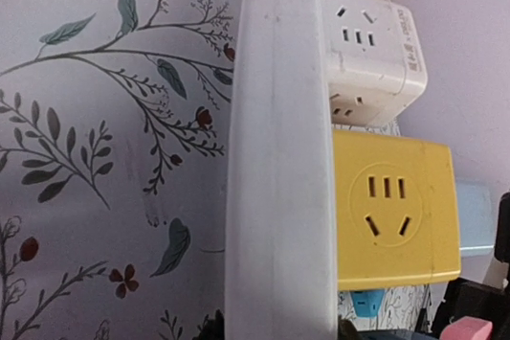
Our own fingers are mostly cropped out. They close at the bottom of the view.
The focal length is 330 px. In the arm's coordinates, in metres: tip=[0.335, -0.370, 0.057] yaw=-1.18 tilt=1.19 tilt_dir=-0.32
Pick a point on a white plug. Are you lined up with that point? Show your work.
White plug: at (378, 77)
Going straight down, the gripper lands at: (169, 317)
Gap right in the picture ≈ 0.030 m
Gap up in the picture ≈ 0.100 m
Picture right, in the arm's axes = (cos(yaw), sin(yaw)) = (cos(-1.18), sin(-1.18)) = (0.381, -0.925)
Picture up, in the arm's axes = (-sin(yaw), cos(yaw)) = (0.925, 0.381)
Move = gap right × picture right + gap up × picture up = 0.030 × (0.381, -0.925) + 0.100 × (0.925, 0.381) = (0.104, 0.010) m
New position = tip + move = (0.335, -0.370) + (0.104, 0.010) = (0.439, -0.360) m
Distance to move = √(0.104² + 0.010²) = 0.104 m
Lined up (within 0.02 m)? 0.104 ≥ 0.02, so no
